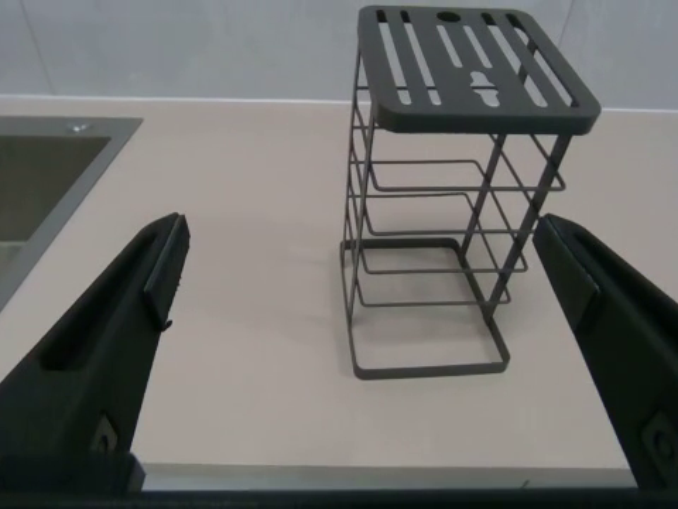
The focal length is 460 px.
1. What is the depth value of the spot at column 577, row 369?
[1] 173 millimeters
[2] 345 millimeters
[2]
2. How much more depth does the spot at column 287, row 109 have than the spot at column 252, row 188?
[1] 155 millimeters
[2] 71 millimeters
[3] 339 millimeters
[1]
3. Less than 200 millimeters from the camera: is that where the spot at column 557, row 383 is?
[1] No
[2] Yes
[1]
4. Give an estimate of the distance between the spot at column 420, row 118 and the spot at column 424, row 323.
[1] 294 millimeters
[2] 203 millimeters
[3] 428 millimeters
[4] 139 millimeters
[2]
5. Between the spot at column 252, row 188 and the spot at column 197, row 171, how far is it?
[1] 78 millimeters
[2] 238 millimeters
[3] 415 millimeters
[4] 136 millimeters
[1]
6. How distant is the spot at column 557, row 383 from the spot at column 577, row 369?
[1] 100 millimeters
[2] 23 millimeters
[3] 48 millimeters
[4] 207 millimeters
[2]
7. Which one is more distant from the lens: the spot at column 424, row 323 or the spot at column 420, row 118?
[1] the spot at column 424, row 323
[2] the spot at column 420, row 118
[1]
